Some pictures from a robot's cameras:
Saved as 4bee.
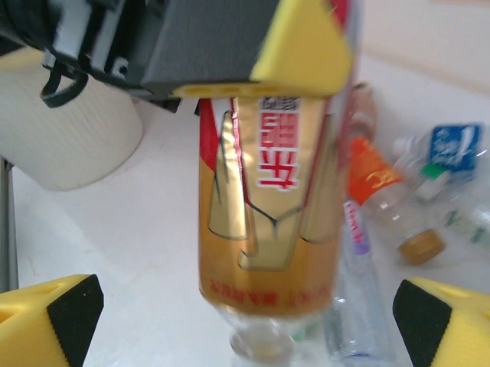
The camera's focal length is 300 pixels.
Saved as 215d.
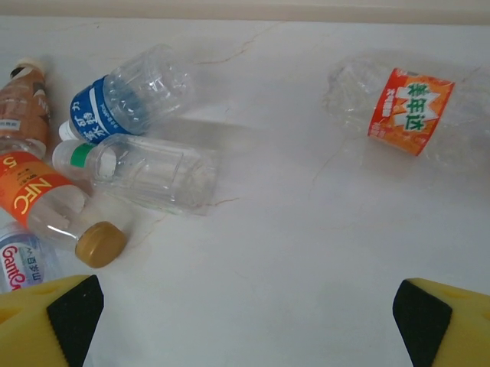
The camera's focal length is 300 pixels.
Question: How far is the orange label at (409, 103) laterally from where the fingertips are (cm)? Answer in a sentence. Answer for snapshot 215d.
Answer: To line the gripper up with the orange label at (409, 103), it needs to move 11.2 cm right.

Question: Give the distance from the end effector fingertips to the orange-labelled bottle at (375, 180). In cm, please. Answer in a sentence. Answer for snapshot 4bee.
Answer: The orange-labelled bottle at (375, 180) is located 26.6 cm from the end effector's fingertips.

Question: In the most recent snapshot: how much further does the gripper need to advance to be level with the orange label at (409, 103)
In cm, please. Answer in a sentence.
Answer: The forward distance from the fingertips along the gripper's axis to the orange label at (409, 103) is 14.0 cm.

